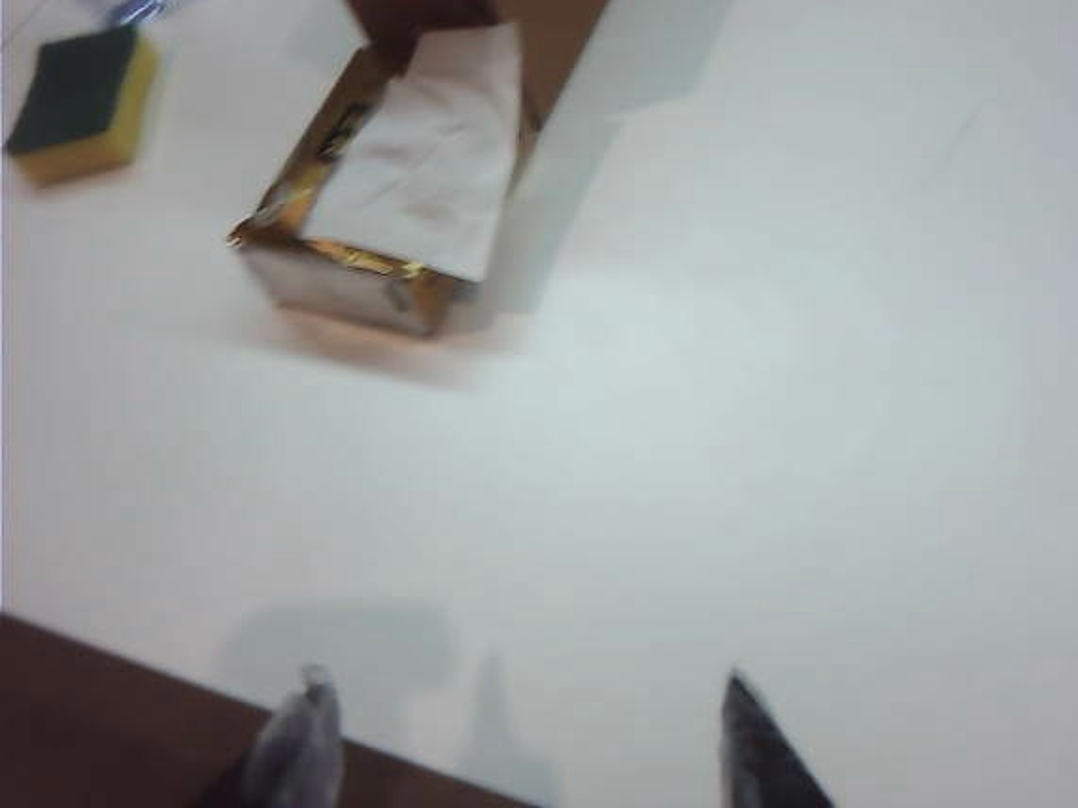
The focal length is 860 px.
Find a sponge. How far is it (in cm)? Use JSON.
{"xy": [82, 99], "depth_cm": 54.3}
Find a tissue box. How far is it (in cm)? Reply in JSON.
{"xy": [389, 195], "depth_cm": 40.6}
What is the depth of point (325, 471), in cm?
40.2
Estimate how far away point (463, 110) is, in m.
0.421
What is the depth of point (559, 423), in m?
0.392
